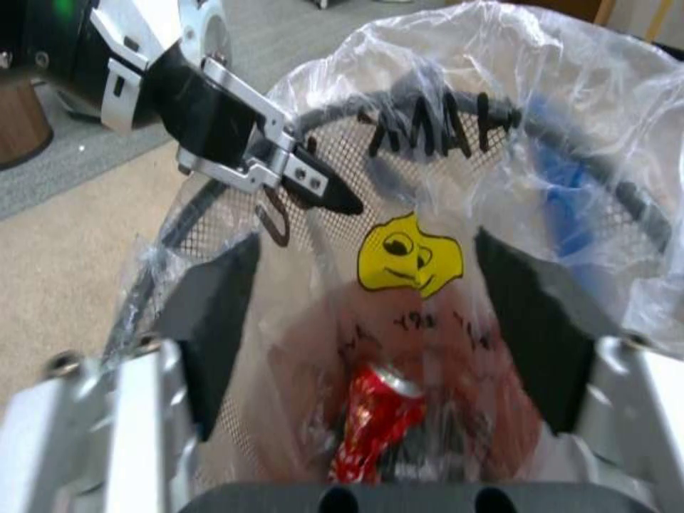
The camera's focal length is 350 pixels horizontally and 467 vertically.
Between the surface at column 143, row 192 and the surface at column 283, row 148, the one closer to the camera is the surface at column 283, row 148.
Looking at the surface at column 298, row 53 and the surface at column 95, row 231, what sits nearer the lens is the surface at column 95, row 231.
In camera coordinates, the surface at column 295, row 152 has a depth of 0.215 metres.
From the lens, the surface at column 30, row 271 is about 0.710 metres away.
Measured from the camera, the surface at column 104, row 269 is 0.720 metres away.
